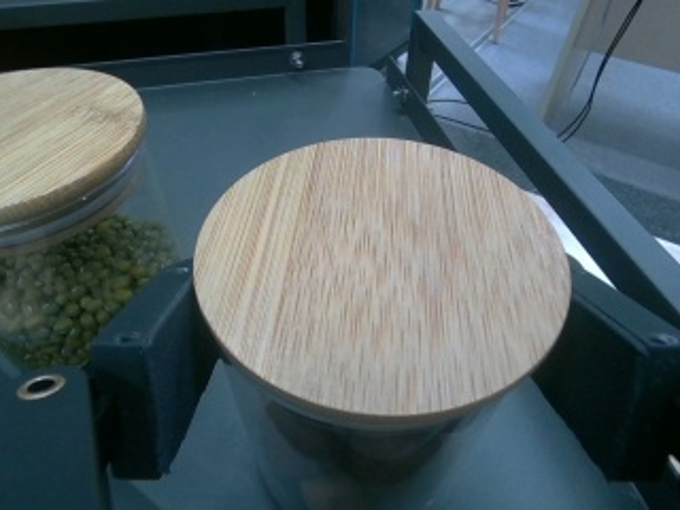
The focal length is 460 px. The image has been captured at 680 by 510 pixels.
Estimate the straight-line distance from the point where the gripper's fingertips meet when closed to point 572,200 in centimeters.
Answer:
8.7

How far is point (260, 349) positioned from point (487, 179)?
0.183ft

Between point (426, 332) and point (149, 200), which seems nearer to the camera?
point (426, 332)

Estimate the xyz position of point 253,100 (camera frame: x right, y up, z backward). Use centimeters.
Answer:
(-5.8, 10.3, -30.8)

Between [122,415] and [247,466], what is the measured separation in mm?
101

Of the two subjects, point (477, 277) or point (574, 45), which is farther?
point (574, 45)

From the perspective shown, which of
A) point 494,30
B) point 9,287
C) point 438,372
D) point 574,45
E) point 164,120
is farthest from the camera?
point 494,30

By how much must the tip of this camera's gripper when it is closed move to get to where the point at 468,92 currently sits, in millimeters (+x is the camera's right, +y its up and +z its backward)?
(52, 80, -97)

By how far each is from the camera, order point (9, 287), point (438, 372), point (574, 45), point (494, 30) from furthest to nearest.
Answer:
point (494, 30) > point (574, 45) > point (9, 287) > point (438, 372)

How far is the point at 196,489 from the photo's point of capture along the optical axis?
0.150 metres

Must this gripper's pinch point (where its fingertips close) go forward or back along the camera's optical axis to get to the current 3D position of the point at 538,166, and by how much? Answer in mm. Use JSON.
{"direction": "forward", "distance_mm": 56}

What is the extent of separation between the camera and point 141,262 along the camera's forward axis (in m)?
0.127

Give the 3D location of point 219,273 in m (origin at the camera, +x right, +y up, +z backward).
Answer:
(-0.020, -0.003, -0.076)

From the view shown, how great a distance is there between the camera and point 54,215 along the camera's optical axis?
0.333ft

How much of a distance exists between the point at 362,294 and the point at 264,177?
0.111 ft

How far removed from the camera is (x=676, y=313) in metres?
0.125

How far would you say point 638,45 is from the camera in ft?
4.100

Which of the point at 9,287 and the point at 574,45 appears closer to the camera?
the point at 9,287

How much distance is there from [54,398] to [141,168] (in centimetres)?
7.4

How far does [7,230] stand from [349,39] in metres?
0.283

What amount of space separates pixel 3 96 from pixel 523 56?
2.178m

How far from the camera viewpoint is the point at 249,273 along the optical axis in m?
0.076

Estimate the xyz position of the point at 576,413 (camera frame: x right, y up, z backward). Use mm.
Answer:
(41, -28, -81)

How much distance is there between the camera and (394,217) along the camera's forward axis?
0.085 m

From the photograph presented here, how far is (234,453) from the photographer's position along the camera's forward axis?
0.159m

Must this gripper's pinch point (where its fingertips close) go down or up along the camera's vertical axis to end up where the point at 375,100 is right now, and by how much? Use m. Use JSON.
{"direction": "up", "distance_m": 0.111}

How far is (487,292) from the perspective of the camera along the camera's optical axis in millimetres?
74
